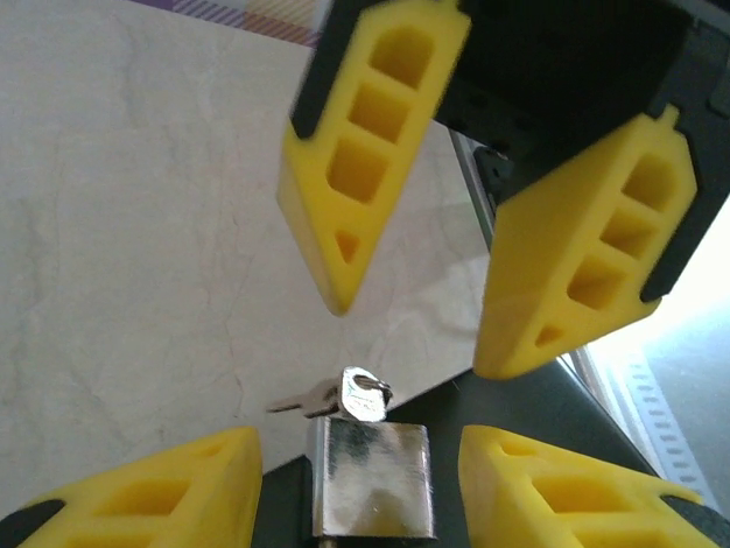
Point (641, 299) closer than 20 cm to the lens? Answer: Yes
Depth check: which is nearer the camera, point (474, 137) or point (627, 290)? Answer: Between point (627, 290) and point (474, 137), the nearer to the camera turns out to be point (627, 290).
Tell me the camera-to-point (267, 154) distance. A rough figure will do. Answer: Point (267, 154) is at a depth of 43 cm.
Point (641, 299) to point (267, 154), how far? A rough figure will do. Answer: As the crow flies, point (641, 299) to point (267, 154) is 39 cm.
